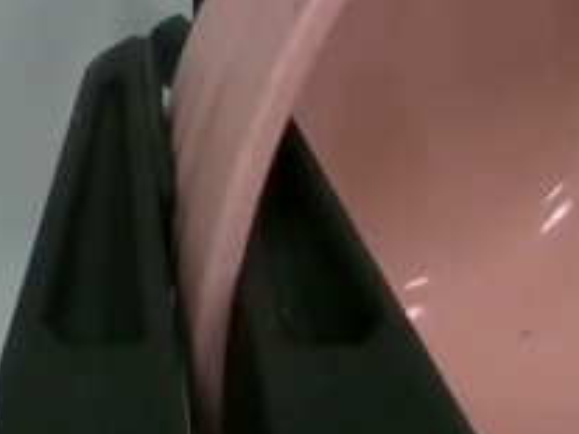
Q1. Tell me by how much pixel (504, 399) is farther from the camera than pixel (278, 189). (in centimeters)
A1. 8.1 cm

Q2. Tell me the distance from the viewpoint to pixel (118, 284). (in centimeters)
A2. 8.4 cm

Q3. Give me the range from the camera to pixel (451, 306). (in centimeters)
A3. 17.6 cm

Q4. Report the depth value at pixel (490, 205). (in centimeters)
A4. 17.5 cm

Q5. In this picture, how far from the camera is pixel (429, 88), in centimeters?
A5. 15.8 cm

